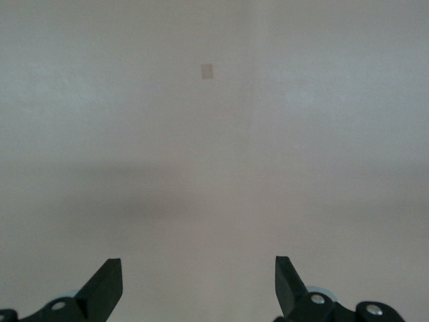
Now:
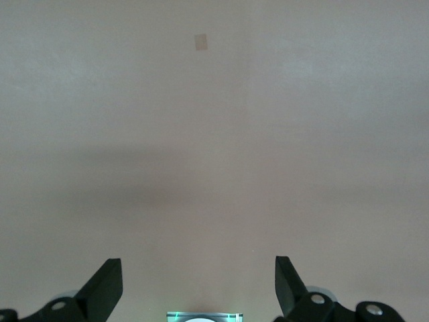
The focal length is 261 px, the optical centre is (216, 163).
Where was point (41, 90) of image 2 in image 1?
[50, 113]
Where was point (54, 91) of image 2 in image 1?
[62, 114]
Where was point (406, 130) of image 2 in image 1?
[404, 159]
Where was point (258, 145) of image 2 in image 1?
[260, 170]
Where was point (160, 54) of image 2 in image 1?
[167, 82]
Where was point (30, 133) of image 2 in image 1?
[36, 154]
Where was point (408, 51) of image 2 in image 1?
[404, 85]
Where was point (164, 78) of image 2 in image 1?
[170, 105]
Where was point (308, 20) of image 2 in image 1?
[309, 53]
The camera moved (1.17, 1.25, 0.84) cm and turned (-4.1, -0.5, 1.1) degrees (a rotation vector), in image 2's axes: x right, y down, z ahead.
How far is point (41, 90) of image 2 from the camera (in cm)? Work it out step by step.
Same point in image 1: (50, 113)
Lens distortion: small
Corrected for the turn = (50, 113) rotated by (4.1, 0.5, -1.1) degrees = (49, 97)
Parallax in x = 49 - 41 = 8 px, too small to triangulate
Depth by eye: about 53.7 cm
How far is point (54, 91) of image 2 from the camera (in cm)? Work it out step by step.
Same point in image 1: (62, 114)
Lens distortion: small
Corrected for the turn = (62, 114) rotated by (4.1, 0.5, -1.1) degrees = (62, 98)
Parallax in x = 62 - 54 = 8 px, too small to triangulate
Depth by eye: about 53.7 cm
